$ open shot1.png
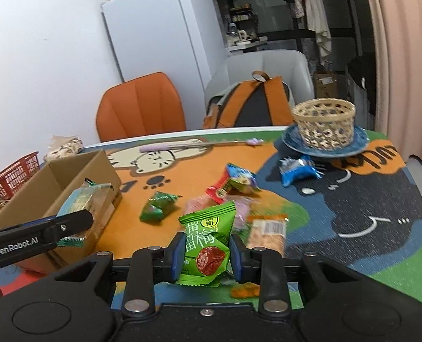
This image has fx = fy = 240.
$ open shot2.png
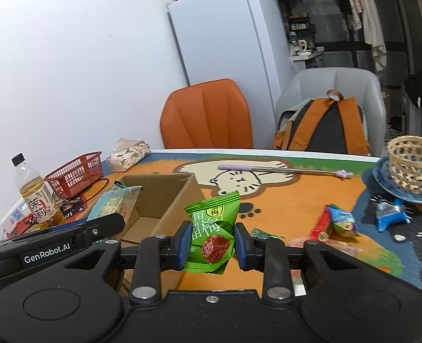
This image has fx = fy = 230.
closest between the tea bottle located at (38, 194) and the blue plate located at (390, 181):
The blue plate.
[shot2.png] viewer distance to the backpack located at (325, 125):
0.696 m.
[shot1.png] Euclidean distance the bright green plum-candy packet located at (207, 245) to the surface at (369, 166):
0.338 m.
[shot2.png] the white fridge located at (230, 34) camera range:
1.018 m.
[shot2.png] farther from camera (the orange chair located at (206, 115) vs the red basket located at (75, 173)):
The orange chair.
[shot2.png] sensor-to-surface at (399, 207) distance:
0.251 m.
